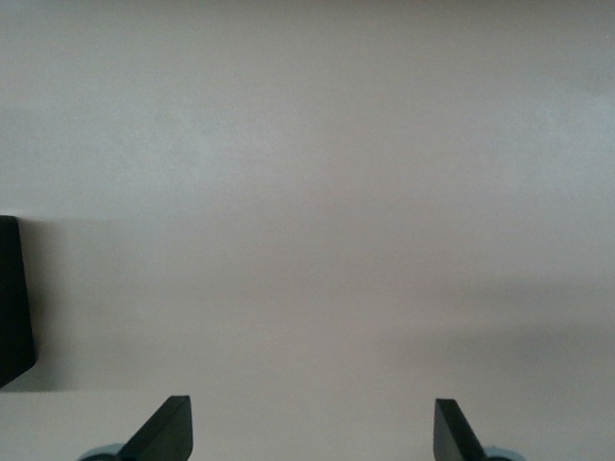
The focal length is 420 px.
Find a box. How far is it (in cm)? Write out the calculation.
Location: (11, 300)
Endpoints: (18, 223), (18, 375)
Span in pixels = 375 - 223 = 152 px
Real span: about 21.0 cm
Distance = focal length * real span / span in pixels = 420 * 21.0 / 152 = 58.0 cm
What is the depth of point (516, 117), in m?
0.547
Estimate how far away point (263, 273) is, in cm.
57.8
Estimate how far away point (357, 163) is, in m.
0.557
